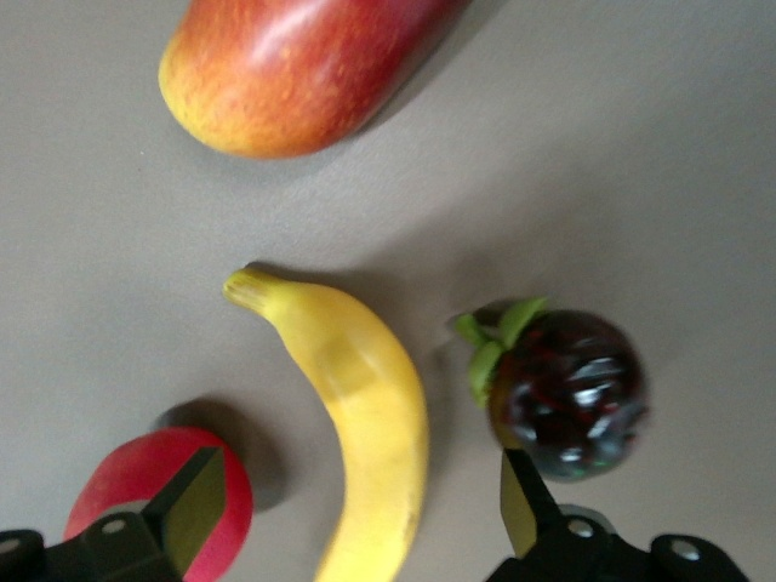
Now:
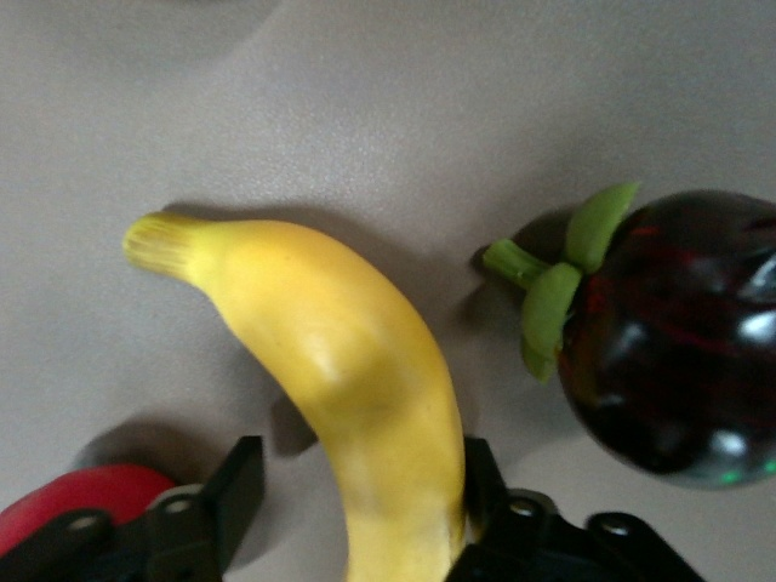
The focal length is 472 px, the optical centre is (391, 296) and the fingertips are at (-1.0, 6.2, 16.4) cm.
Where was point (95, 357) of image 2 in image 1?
[183, 352]
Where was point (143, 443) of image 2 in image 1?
[205, 414]
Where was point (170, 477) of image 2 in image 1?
[222, 439]
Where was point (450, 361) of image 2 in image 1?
[427, 387]
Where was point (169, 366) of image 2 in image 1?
[234, 364]
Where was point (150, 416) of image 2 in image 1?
[215, 396]
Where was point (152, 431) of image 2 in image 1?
[213, 406]
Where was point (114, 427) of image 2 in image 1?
[188, 401]
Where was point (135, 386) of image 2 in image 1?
[208, 374]
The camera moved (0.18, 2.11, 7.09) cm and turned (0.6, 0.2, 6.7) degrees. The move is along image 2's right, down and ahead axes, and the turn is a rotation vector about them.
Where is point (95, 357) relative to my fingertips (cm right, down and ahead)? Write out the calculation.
Match in image 1: (183, 352)
Lens distortion: small
With the camera's turn undone = (183, 352) rotated by (-0.6, -0.2, -6.7) degrees = (189, 381)
Parallax in x = 189 - 95 = 94 px
Pixels from centre = 189 - 391 = -202 px
Depth = (focal length · move right - pixels from centre · move ahead) / parallax = (472 · 0.18 - (-202) · 7.09) / 94 = (84.96 - (-1432.18)) / 94 = 1517.14 / 94 = 16.1 cm
Right of the camera = (x - centre x) · depth / focal length = (95 - 391) · 16.1 / 472 = -10.1 cm
Down from the camera = (y - centre y) · depth / focal length = (357 - 296) · 16.1 / 472 = 2.1 cm
Offset = (right, down, depth) - fingertips = (-10.1, 2.1, 16.1) - (-1.0, 6.2, 16.4) = (-9.1, -4.1, -0.3) cm
Between the fingers? no
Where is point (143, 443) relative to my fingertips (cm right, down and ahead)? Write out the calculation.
Match in image 1: (205, 414)
Lens distortion: small
With the camera's turn undone = (205, 414) rotated by (-0.6, -0.2, -6.7) degrees = (218, 441)
Parallax in x = 218 - 143 = 75 px
Pixels from centre = 218 - 391 = -173 px
Depth = (focal length · move right - pixels from centre · move ahead) / parallax = (472 · 0.18 - (-173) · 7.09) / 75 = (84.96 - (-1226.57)) / 75 = 1311.53 / 75 = 17.5 cm
Right of the camera ≈ -9.3 cm
Down from the camera ≈ 5.5 cm
Offset = (right, down, depth) - fingertips = (-9.3, 5.5, 17.5) - (-1.0, 6.2, 16.4) = (-8.3, -0.7, 1.1) cm
Between the fingers? no
